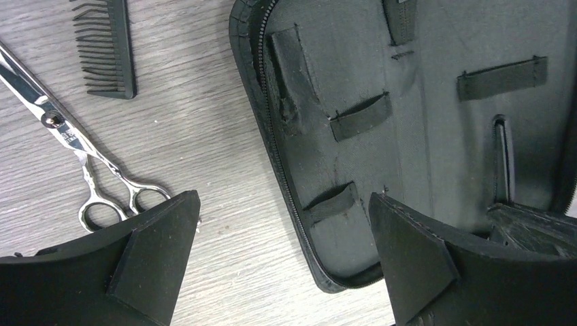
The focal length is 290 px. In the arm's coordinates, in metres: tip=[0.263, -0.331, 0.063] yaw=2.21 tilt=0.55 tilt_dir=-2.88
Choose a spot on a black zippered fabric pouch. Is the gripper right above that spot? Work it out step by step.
Black zippered fabric pouch: at (407, 89)
Spot straight below the gripper: (267, 166)
Gap right in the picture ≈ 0.087 m
Gap up in the picture ≈ 0.049 m
Picture right, in the arm's axes = (cos(yaw), sin(yaw)) = (cos(2.21), sin(2.21)) = (-0.597, 0.803)
Picture up, in the arm's axes = (-sin(yaw), cos(yaw)) = (-0.803, -0.597)
Move = gap right × picture right + gap up × picture up = 0.087 × (-0.597, 0.803) + 0.049 × (-0.803, -0.597) = (-0.091, 0.041) m
Goal = tip + move = (0.263, -0.331) + (-0.091, 0.041) = (0.172, -0.290) m
Length of the move = √((-0.091)² + 0.041²) = 0.100 m
Lined up (within 0.02 m)? 0.100 ≥ 0.02, so no
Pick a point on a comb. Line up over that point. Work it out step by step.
Comb: at (101, 20)
Spot straight below the gripper: (267, 166)
Gap right in the picture ≈ -0.081 m
Gap up in the picture ≈ 0.085 m
Picture right, in the arm's axes = (cos(yaw), sin(yaw)) = (cos(2.21), sin(2.21)) = (-0.597, 0.803)
Picture up, in the arm's axes = (-sin(yaw), cos(yaw)) = (-0.803, -0.597)
Move = gap right × picture right + gap up × picture up = -0.081 × (-0.597, 0.803) + 0.085 × (-0.803, -0.597) = (-0.020, -0.116) m
Goal = tip + move = (0.263, -0.331) + (-0.020, -0.116) = (0.243, -0.447) m
Length of the move = √((-0.020)² + (-0.116)²) = 0.118 m
Already lined up (within 0.02 m)? 0.118 ≥ 0.02, so no
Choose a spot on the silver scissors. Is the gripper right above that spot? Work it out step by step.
Silver scissors: at (26, 87)
Spot straight below the gripper: (267, 166)
Gap right in the picture ≈ -0.121 m
Gap up in the picture ≈ 0.053 m
Picture right, in the arm's axes = (cos(yaw), sin(yaw)) = (cos(2.21), sin(2.21)) = (-0.597, 0.803)
Picture up, in the arm's axes = (-sin(yaw), cos(yaw)) = (-0.803, -0.597)
Move = gap right × picture right + gap up × picture up = -0.121 × (-0.597, 0.803) + 0.053 × (-0.803, -0.597) = (0.030, -0.129) m
Goal = tip + move = (0.263, -0.331) + (0.030, -0.129) = (0.293, -0.460) m
Length of the move = √(0.030² + (-0.129)²) = 0.132 m
Lined up (within 0.02 m)? 0.132 ≥ 0.02, so no
